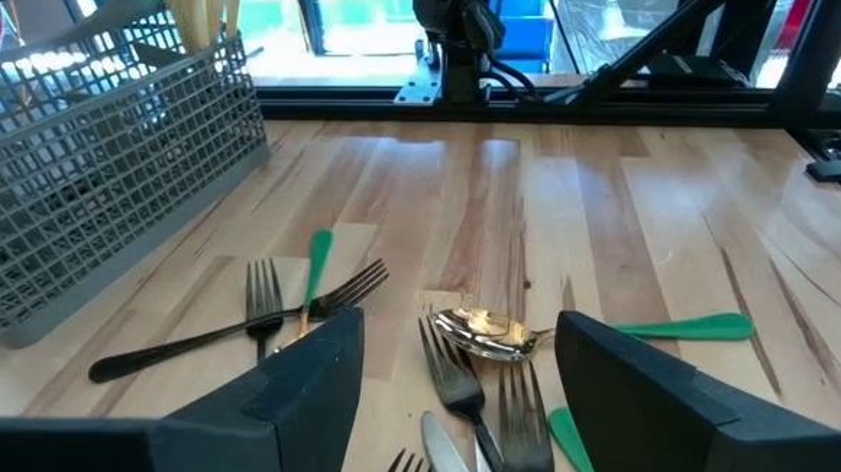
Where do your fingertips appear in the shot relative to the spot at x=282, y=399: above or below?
Above.
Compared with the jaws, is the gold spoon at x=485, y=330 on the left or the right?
right
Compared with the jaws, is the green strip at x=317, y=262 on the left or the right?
left
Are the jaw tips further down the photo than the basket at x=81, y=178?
Yes.
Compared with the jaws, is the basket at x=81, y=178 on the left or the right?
left
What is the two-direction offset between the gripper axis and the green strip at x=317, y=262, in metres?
left by 0.09; down by 0.08
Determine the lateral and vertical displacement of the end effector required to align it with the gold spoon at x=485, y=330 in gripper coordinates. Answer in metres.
right by 0.03; down by 0.09
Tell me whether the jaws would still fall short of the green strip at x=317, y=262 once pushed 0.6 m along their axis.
No.
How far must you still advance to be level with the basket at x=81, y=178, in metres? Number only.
0.24
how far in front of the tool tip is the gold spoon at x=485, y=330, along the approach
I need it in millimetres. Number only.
161
